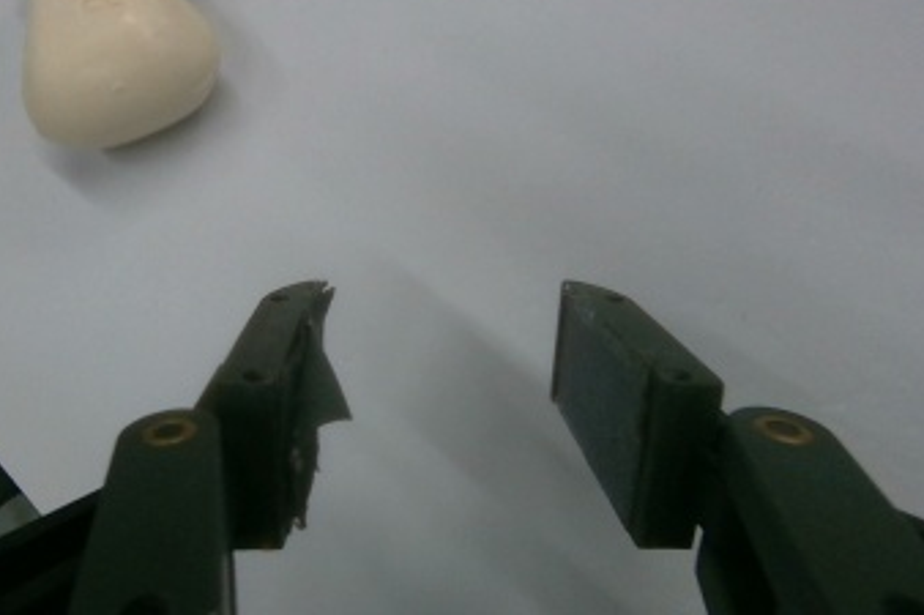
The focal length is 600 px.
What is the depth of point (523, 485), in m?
0.124
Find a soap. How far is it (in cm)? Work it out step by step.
Pixel: (110, 53)
Opposite edges: (25, 53), (217, 53)
Size in the image = 217 - 25 = 192 px
Actual size ≈ 4.6 cm
Distance = focal length * actual size / size in the image = 600 * 4.6 / 192 = 14.4 cm
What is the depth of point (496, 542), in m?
0.120
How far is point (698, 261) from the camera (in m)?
0.138
